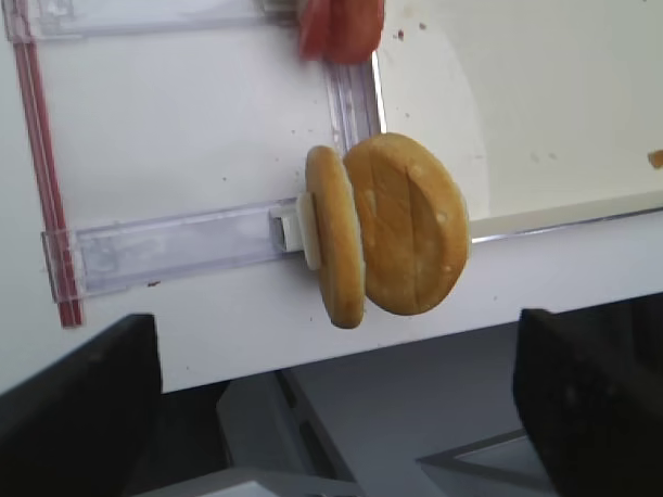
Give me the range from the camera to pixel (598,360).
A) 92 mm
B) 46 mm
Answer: A
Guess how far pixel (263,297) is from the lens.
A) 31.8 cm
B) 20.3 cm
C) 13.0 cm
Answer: A
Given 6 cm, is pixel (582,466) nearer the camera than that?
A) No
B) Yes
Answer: A
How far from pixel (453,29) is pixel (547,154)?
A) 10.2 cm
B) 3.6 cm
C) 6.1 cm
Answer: A
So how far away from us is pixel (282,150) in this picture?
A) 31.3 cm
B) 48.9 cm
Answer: A
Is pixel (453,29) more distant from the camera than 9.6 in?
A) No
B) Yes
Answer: B
